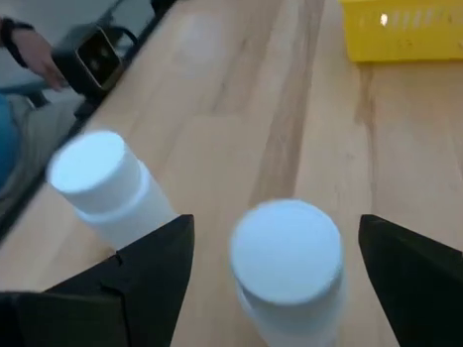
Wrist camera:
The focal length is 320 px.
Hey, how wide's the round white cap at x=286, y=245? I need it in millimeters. Best guess: 34 millimeters.
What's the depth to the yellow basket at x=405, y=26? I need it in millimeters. 229 millimeters or so.
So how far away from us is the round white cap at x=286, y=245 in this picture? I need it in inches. 4.0 inches or so.
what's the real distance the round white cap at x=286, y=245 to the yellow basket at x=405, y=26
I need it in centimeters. Just about 20.7 centimeters.
